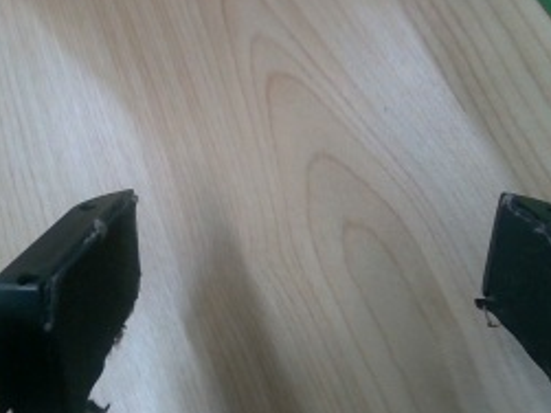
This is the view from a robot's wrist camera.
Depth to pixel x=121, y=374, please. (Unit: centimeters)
Approximately 12.1 cm.
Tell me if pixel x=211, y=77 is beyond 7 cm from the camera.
Yes.
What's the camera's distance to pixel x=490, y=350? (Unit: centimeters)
Approximately 11.7 cm.
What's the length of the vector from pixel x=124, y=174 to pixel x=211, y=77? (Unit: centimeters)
Approximately 4.0 cm.
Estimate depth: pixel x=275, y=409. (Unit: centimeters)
Approximately 11.6 cm.
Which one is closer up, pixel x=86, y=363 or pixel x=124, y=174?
Pixel x=86, y=363.
